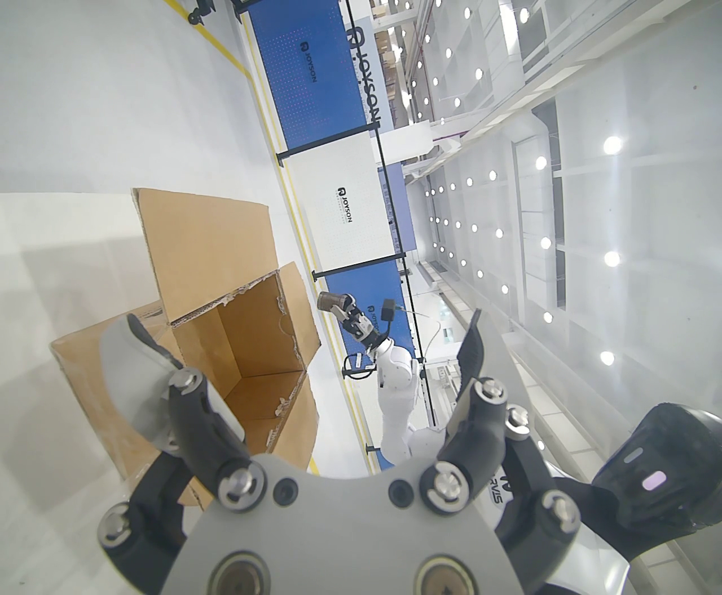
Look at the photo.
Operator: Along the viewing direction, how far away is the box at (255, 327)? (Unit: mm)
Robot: Roughly 563 millimeters from the viewpoint.
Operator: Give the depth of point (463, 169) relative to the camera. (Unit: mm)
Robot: Point (463, 169) sits about 7021 millimeters away.
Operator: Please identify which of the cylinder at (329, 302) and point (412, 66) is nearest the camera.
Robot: The cylinder at (329, 302), it seems.
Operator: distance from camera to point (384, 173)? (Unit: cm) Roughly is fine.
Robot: It's roughly 289 centimeters from the lens.
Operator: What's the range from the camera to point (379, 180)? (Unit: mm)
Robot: 2881 millimeters, roughly.
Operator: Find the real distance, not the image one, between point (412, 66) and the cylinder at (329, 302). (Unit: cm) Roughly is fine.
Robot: Around 856 centimeters, point to point.
